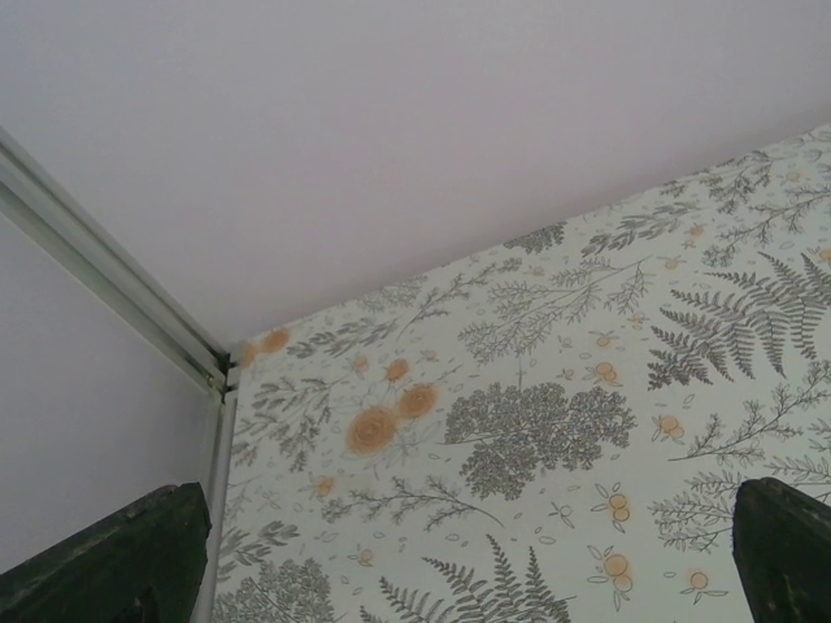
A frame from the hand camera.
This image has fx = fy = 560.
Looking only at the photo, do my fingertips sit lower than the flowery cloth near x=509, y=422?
Yes.
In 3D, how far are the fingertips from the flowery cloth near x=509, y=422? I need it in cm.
30.3 cm.
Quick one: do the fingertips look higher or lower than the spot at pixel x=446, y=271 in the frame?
Lower.
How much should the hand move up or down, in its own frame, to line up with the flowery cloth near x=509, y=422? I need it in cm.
Down: 16.6 cm.
